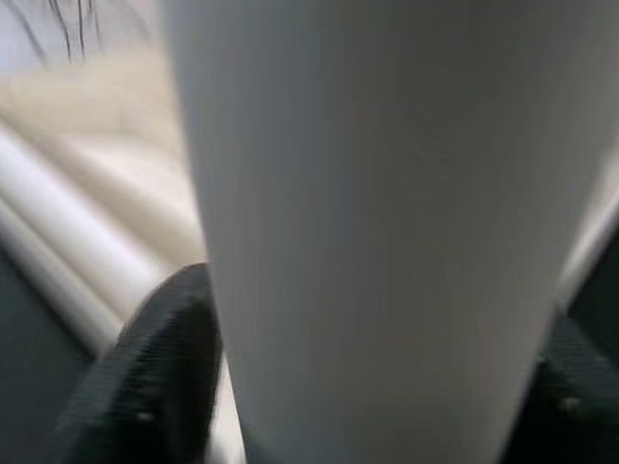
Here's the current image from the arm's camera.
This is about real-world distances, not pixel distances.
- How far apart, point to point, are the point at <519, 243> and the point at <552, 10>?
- Roughly 2.3 centimetres
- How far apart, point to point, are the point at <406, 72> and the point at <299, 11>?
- Roughly 1.1 centimetres
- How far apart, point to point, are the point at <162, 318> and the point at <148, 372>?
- Roughly 1.0 centimetres
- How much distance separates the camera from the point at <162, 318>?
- Roughly 6.9 centimetres
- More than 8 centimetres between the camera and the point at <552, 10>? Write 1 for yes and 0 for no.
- 0
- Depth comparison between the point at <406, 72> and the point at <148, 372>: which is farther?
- The point at <148, 372>
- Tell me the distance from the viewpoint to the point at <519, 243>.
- Roughly 5.0 centimetres
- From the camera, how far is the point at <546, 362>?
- Roughly 6.3 centimetres
